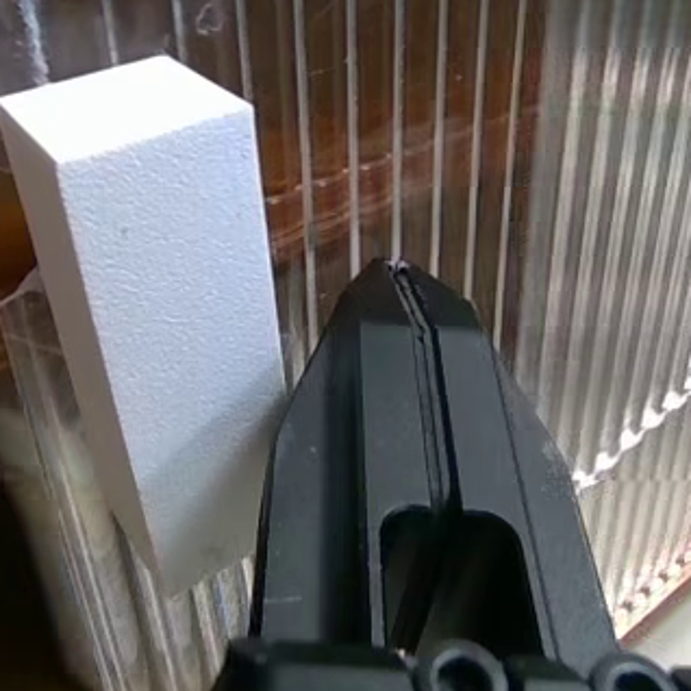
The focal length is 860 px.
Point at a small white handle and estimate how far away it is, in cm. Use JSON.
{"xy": [155, 287], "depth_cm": 8.1}
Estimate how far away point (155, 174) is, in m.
0.079
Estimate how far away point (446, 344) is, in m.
0.087
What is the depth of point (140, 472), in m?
0.086
